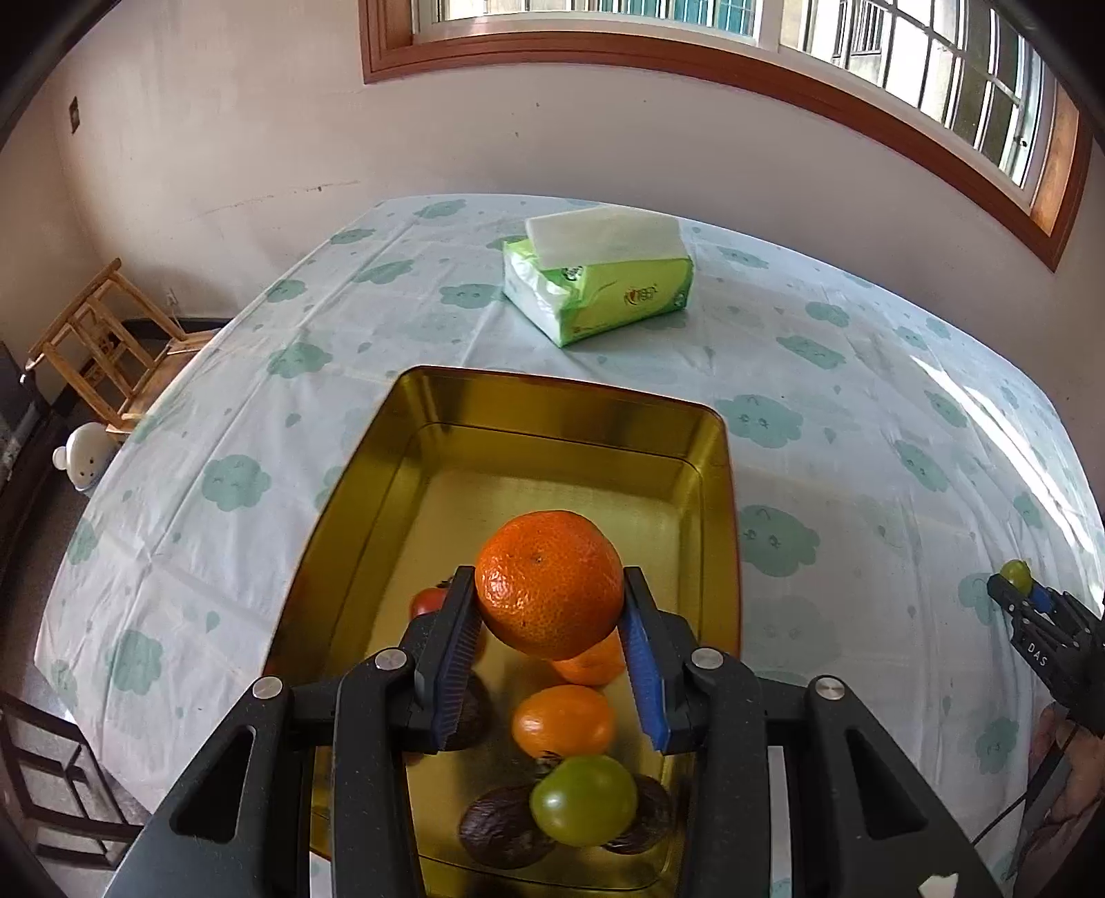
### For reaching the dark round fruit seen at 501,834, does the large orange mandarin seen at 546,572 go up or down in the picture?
down

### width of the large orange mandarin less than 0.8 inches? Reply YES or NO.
NO

